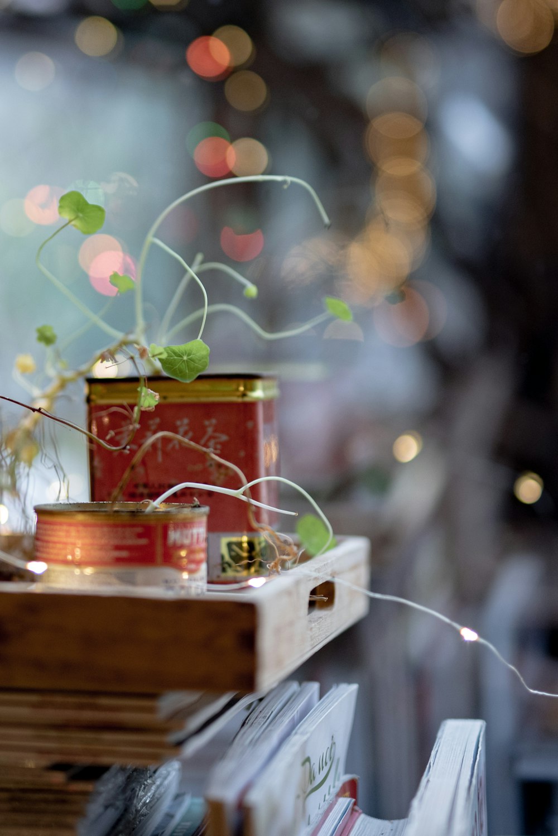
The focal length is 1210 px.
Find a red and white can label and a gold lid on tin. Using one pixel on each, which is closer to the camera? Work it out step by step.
Red and white can label: at (122, 543), depth ≈ 52.6 cm
Gold lid on tin: at (186, 389), depth ≈ 61.8 cm
Comparison: 52.6 < 61.8
Closer: red and white can label
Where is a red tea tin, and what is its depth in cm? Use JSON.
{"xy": [176, 463], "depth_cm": 61.5}
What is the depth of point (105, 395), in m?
0.630
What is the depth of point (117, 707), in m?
0.496
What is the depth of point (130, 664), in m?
0.493
